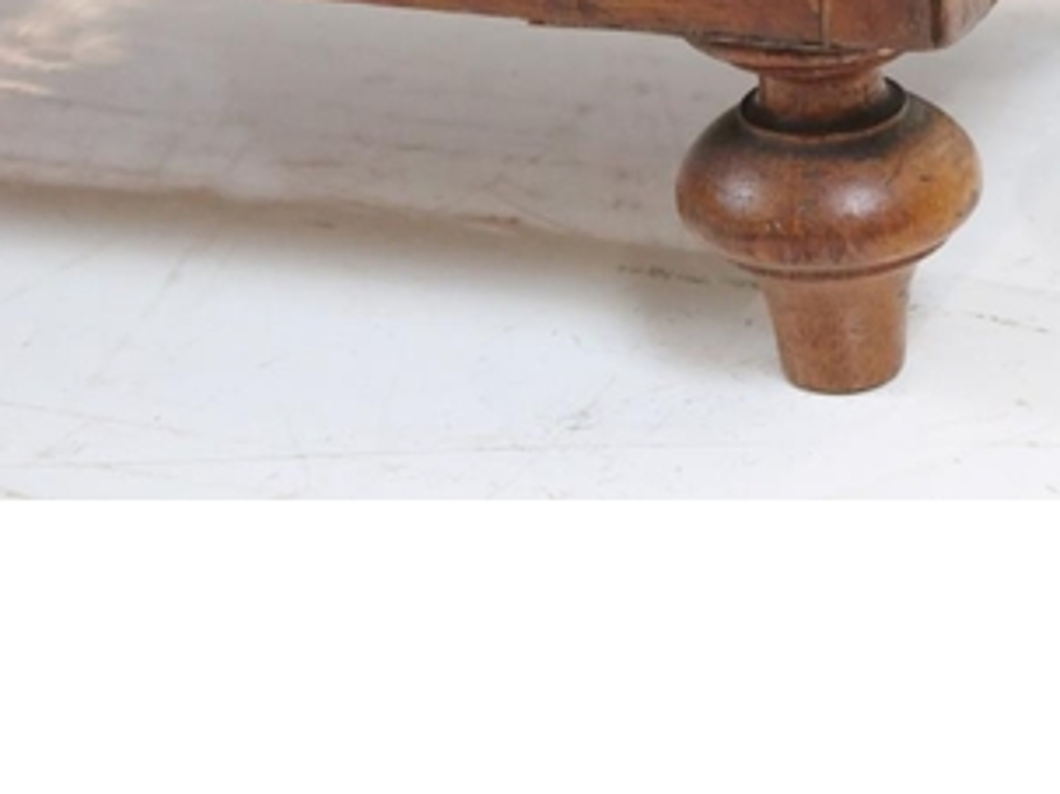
Query: Quick one: the spot at (1012, 106) or the turned wooden foot at (830, 204), which is farther out from the camera?
Result: The spot at (1012, 106).
Query: How far away does the spot at (120, 141) sit from the point where this was shot?
Result: 116 cm.
Query: Give me the depth of the spot at (746, 43).
Result: 98 cm.
Query: Distance of the spot at (484, 64) from the lens?
Result: 119 cm.
